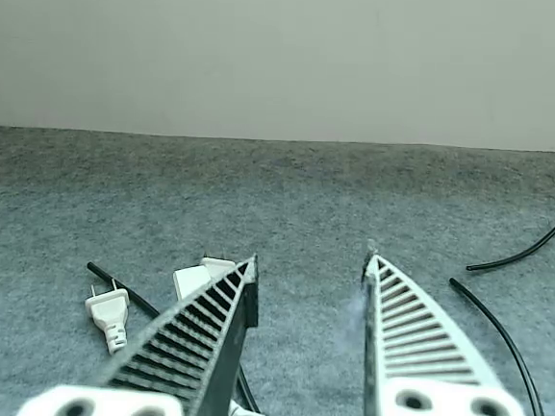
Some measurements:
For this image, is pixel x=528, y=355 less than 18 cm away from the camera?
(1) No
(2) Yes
1
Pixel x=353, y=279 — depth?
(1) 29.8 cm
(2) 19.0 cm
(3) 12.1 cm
1
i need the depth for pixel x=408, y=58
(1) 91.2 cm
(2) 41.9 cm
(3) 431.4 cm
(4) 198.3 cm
2
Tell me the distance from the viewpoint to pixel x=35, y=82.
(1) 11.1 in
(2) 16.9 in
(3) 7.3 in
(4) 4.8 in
2
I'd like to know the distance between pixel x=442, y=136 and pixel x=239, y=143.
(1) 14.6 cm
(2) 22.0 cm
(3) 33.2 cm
2
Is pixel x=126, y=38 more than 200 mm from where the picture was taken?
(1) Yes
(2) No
1
